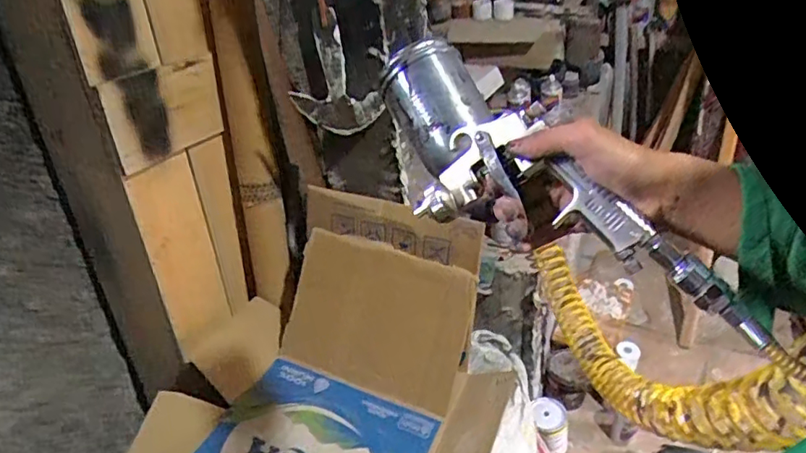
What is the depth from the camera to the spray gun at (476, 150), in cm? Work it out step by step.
Edge pixels: (384, 69), (761, 350)
Physical size across the line of sight ≈ 35.5 cm
Size in the image = √((761 - 384)² + (350 - 69)²) = 470 px
Focal length ≈ 570 px
Distance = focal length × physical size / size in the image = 570 × 35.5 / 470 = 43.1 cm
